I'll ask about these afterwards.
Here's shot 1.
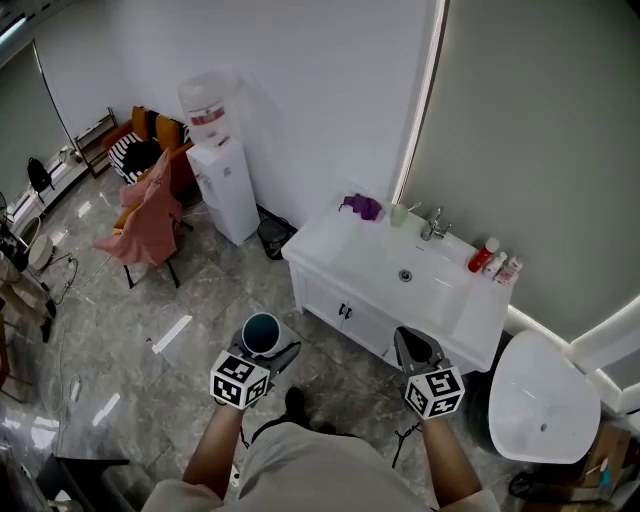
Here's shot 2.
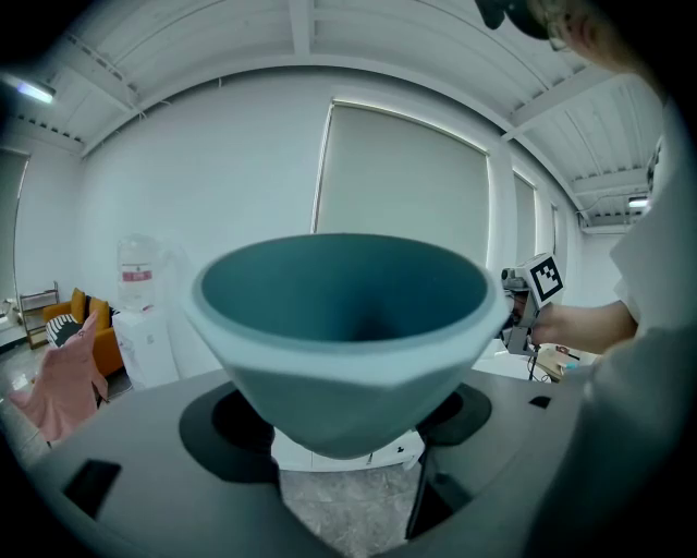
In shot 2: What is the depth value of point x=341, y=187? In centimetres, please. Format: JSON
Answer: {"answer_cm": 105.5}
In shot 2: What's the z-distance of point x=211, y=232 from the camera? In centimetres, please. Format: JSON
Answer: {"answer_cm": 84.0}
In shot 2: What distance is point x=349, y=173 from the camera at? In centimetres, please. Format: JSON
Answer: {"answer_cm": 105.0}
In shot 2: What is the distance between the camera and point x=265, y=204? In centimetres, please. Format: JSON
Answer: {"answer_cm": 86.5}
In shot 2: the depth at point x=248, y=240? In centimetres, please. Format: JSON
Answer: {"answer_cm": 87.3}
